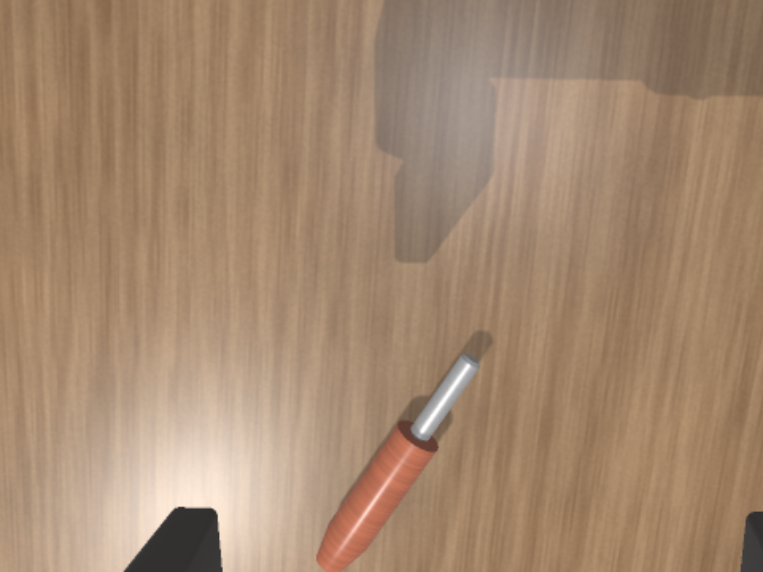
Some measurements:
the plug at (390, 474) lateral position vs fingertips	Left by 17 millimeters.
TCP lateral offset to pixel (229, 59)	Left by 42 millimeters.
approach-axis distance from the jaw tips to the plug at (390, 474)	44 millimeters.
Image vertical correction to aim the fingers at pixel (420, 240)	Up.
